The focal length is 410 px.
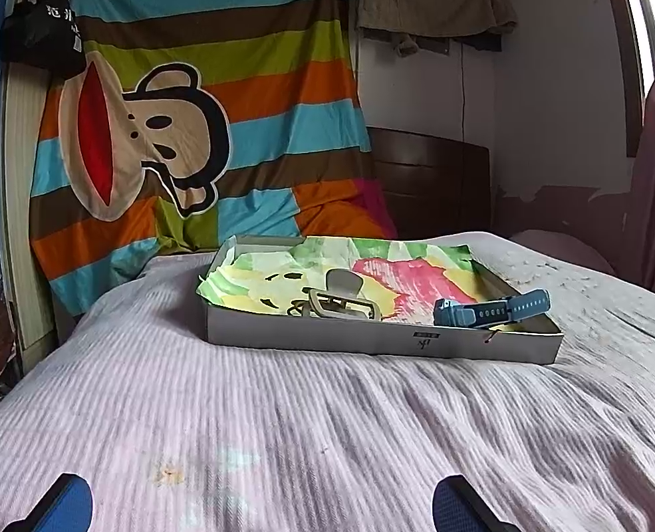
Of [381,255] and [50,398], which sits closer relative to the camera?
[50,398]

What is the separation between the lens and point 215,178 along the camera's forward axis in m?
1.484

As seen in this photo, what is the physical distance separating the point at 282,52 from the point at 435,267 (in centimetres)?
144.7

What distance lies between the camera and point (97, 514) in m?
0.119

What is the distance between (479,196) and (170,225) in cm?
140.9

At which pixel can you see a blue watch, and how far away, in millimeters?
(493, 312), 340 millimeters

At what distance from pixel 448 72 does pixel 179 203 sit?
142.9 cm

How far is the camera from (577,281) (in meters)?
0.548

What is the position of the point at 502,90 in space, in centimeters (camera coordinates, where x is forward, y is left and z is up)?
(182.0, -89.7, 93.1)

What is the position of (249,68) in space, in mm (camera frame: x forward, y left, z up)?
(1584, 291, 860)

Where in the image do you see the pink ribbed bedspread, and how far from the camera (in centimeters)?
(303, 465), 18.4 centimeters

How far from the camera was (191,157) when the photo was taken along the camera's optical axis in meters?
1.481

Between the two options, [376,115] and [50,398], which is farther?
[376,115]

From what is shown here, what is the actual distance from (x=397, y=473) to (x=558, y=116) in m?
1.757

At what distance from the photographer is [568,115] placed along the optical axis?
4.549ft

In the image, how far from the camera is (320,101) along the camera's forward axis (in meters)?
1.612

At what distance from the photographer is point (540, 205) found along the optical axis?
1.601 meters

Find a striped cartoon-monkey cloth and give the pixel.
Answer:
(203, 119)

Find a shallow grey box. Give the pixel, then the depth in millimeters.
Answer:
(376, 346), 336 millimeters

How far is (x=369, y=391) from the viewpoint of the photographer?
26.8 cm

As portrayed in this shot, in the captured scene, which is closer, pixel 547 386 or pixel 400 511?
pixel 400 511
